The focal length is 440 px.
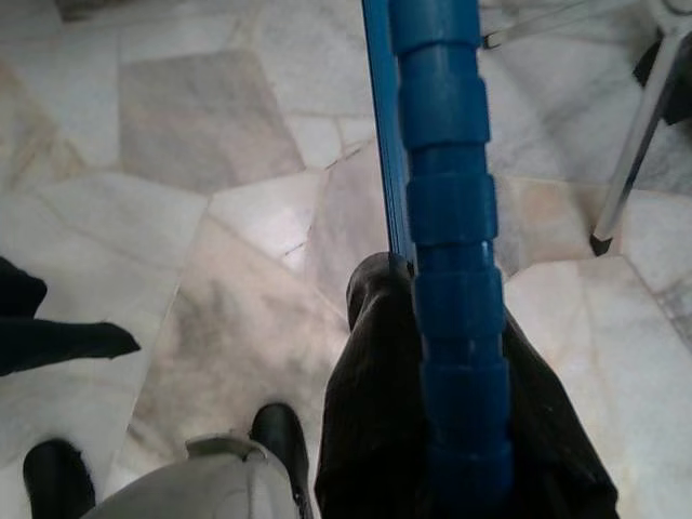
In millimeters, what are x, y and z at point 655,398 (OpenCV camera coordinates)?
(472, 222, 672)

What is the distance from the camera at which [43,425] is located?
0.603 metres

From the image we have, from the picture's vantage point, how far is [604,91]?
32.65 inches

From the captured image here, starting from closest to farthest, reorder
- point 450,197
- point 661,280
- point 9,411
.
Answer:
1. point 450,197
2. point 9,411
3. point 661,280

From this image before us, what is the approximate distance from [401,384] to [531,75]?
906 millimetres

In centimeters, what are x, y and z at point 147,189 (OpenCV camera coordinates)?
(-32.7, -10.4, 71.5)

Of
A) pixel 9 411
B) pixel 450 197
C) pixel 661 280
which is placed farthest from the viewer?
pixel 661 280

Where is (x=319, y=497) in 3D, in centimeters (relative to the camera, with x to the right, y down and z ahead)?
(-0.4, 3.5, 6.3)

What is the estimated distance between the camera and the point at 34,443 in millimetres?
598

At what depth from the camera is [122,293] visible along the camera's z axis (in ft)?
2.165

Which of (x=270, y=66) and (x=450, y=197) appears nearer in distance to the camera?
(x=450, y=197)

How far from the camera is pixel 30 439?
59.9 centimetres

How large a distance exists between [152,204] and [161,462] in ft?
1.262

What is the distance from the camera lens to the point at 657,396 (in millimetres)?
673

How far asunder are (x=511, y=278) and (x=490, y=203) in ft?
2.251

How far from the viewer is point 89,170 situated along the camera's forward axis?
2.383 ft

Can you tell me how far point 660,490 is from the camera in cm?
64.0

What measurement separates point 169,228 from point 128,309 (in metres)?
0.138

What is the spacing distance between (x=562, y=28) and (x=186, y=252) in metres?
0.823

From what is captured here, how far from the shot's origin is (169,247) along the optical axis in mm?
685

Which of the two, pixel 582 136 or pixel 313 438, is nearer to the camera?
pixel 313 438

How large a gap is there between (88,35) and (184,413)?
28.26 inches

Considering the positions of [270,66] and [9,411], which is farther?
[270,66]
